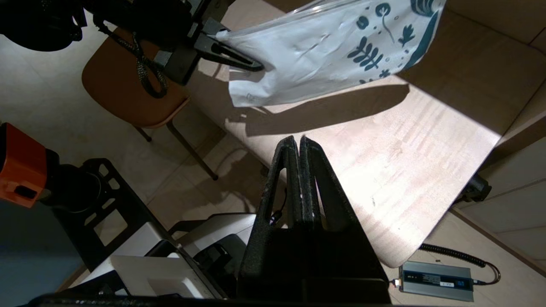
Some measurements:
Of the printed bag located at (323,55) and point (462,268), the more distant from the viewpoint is point (462,268).
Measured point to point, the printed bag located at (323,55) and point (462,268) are 1002 millimeters apart.
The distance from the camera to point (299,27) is 243 millimeters.
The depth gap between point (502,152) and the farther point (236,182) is 849 millimeters.
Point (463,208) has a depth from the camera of 945 millimeters.
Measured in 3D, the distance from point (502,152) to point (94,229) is 731 millimeters.
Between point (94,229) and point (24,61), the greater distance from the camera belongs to point (24,61).
